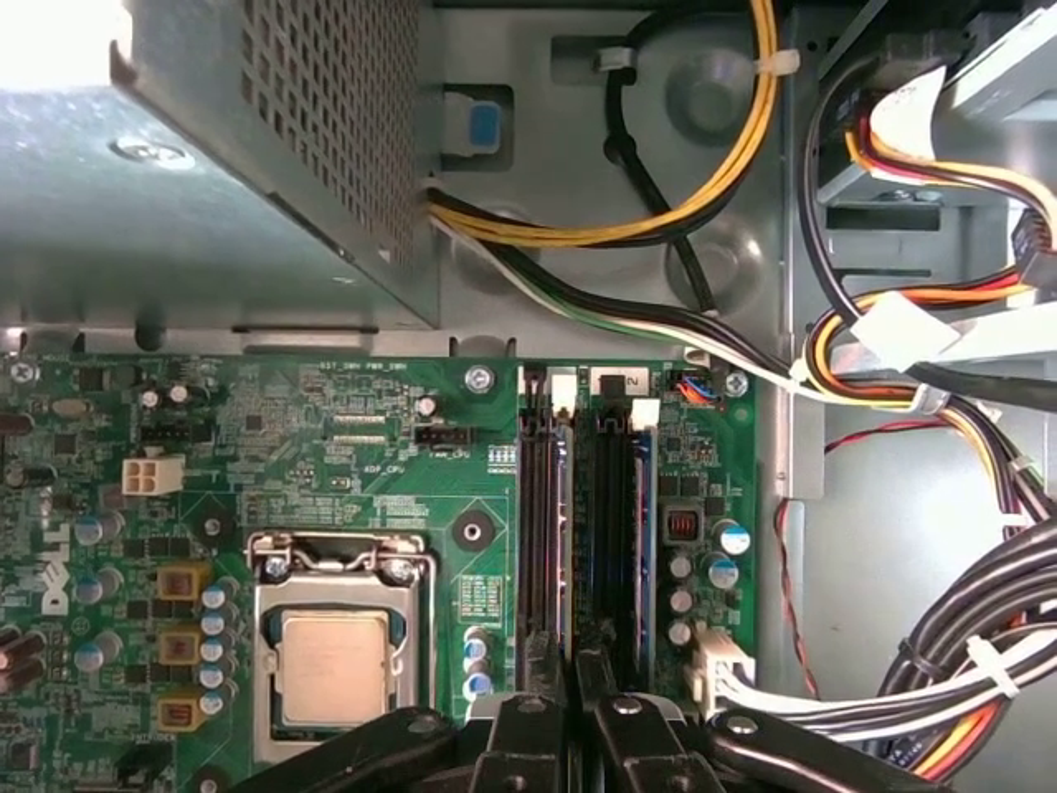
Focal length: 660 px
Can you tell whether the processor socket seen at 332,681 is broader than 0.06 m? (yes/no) No.
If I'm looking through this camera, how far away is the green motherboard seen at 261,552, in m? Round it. Roughly 0.18 m.
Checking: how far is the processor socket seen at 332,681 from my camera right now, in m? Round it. Roughly 0.18 m.
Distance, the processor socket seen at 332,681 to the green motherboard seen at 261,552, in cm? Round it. Roughly 4 cm.
